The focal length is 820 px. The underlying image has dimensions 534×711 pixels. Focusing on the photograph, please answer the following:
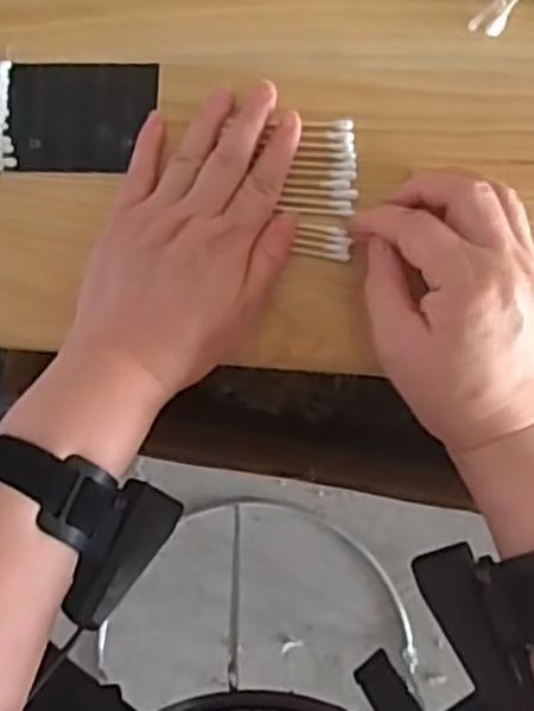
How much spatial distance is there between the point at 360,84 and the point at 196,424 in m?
0.45

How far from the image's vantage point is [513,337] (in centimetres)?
38.3

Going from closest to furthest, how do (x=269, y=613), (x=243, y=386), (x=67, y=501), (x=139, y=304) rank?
(x=67, y=501) < (x=139, y=304) < (x=243, y=386) < (x=269, y=613)

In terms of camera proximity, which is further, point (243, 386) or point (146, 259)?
point (243, 386)

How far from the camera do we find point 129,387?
0.38 meters

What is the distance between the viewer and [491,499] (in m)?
0.39

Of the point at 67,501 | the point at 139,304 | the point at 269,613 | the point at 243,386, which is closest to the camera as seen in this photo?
the point at 67,501

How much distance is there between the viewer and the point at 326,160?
1.418 feet

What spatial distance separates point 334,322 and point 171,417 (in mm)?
399

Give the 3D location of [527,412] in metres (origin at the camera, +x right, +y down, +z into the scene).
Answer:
(0.119, 0.025, 0.391)

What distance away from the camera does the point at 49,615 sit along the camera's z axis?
35.4 centimetres

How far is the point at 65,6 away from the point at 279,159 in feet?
0.49

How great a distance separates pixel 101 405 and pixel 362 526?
61.9 cm

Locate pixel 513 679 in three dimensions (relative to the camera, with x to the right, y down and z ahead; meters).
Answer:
(0.110, 0.145, 0.396)

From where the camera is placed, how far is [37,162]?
0.43 meters

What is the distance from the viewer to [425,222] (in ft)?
1.29

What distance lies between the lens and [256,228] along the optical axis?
0.41m

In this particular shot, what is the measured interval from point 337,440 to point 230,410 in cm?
10.9

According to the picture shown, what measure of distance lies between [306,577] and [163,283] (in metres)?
0.63

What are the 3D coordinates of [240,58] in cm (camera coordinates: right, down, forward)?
(-1.4, -16.1, 43.2)

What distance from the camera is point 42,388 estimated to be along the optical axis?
375mm

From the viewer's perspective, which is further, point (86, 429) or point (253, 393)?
point (253, 393)

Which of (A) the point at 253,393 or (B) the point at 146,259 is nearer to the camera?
(B) the point at 146,259
